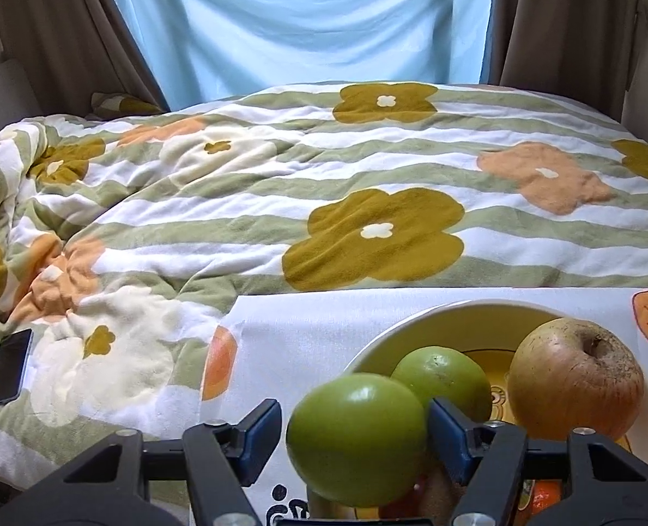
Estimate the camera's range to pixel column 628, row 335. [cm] 23.3
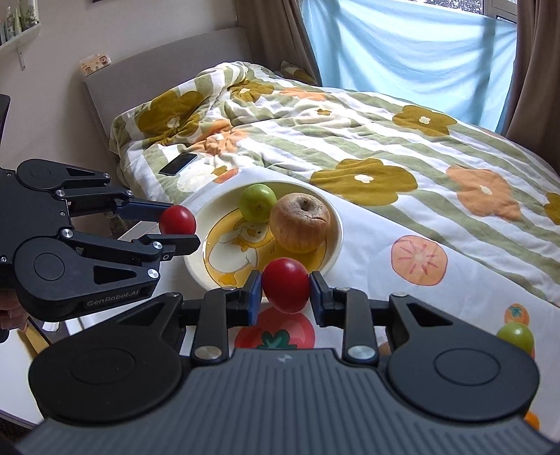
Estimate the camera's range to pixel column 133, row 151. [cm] 89.9
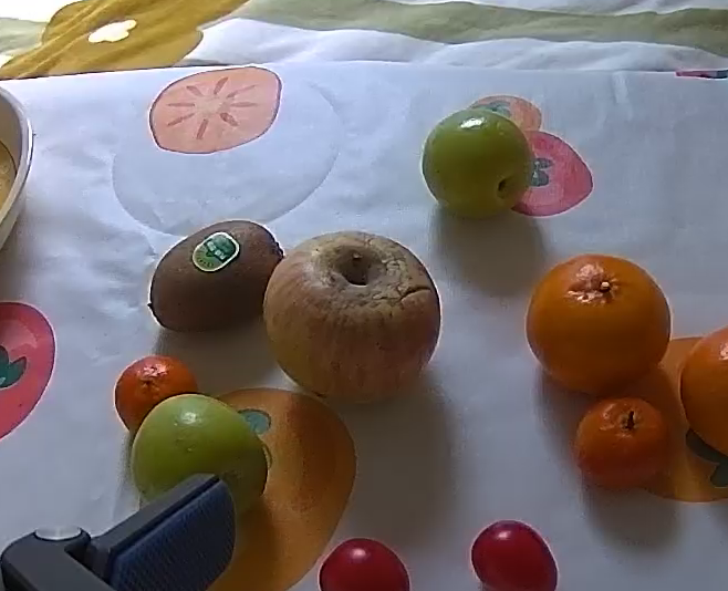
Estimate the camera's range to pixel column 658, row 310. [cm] 32.4
